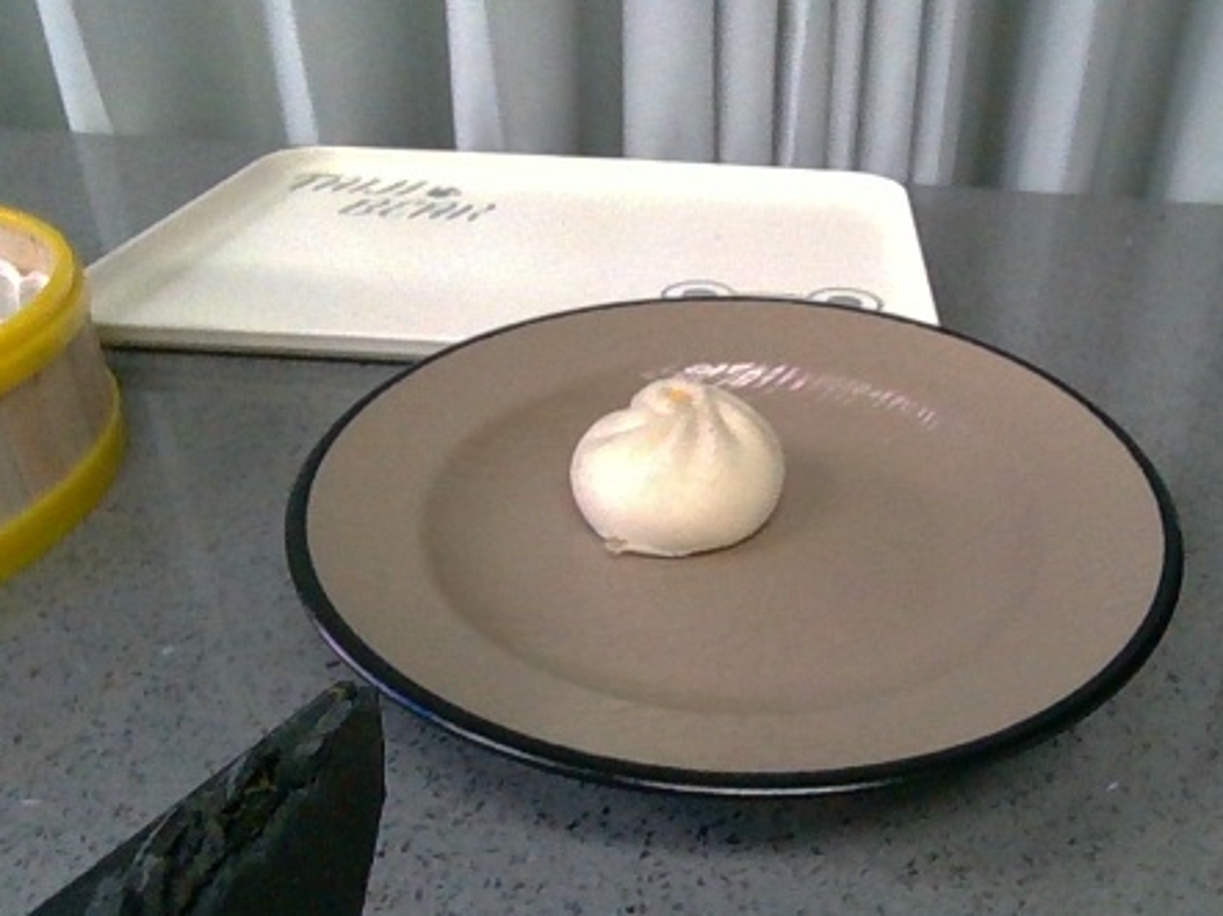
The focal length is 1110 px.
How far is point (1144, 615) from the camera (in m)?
0.24
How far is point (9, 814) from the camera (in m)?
0.25
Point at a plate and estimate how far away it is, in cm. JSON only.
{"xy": [958, 574], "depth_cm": 29.5}
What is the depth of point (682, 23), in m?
0.65
